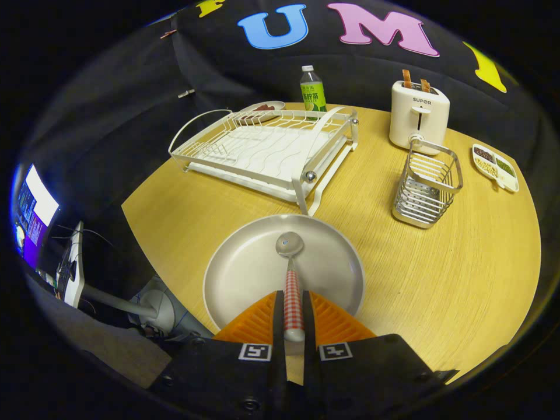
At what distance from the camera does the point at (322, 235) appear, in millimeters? 246 millimeters
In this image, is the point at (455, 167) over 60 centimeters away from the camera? No
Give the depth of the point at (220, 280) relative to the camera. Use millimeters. 239 millimeters
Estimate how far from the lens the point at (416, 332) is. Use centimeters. 12.8 centimeters
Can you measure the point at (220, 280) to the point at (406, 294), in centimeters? 24.2 centimeters
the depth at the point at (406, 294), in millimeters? 167 millimeters
